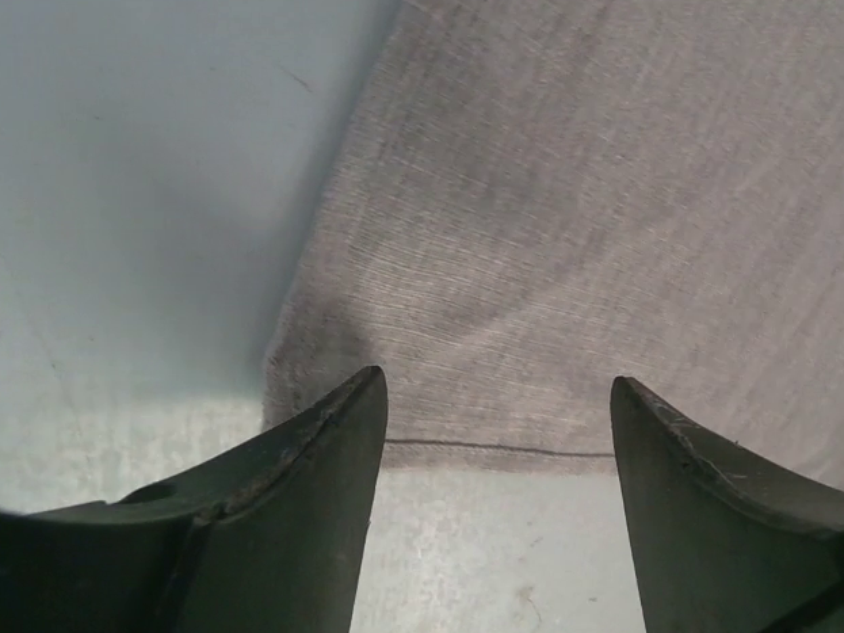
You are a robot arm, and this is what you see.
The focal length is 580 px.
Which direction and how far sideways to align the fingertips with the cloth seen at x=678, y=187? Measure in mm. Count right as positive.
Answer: +60
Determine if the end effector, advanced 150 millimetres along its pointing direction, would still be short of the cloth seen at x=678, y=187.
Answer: No.
